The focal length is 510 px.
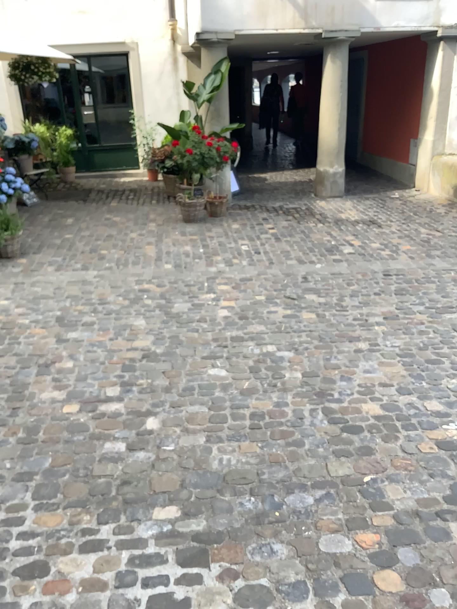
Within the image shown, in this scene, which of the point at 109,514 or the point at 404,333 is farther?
the point at 404,333

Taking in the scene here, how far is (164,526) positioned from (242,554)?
32 centimetres

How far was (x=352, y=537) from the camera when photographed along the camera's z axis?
1856 mm

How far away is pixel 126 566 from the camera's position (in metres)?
1.74

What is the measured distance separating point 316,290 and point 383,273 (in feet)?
2.63

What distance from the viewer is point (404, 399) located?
2.71 m

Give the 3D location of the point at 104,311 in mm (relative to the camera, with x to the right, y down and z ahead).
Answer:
(-909, 102, 3787)

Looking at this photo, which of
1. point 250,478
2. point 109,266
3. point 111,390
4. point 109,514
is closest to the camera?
point 109,514

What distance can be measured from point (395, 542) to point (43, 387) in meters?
1.91

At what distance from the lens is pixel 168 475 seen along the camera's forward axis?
85.1 inches

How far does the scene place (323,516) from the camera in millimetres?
1951

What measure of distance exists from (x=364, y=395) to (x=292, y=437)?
565mm

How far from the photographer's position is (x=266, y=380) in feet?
9.52

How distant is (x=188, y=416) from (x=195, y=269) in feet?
7.59

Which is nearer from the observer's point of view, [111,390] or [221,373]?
[111,390]

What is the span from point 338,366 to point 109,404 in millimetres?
1339

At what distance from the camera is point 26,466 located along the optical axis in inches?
86.7

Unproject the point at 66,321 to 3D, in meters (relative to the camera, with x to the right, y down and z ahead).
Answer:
(-1.14, 0.17, 3.62)

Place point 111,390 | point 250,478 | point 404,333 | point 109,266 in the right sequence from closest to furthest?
point 250,478 → point 111,390 → point 404,333 → point 109,266

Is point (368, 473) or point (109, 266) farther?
point (109, 266)

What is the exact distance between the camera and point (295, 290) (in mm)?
4234

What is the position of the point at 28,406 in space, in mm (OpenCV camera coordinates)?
(-1018, 558, 2619)

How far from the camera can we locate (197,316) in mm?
3729
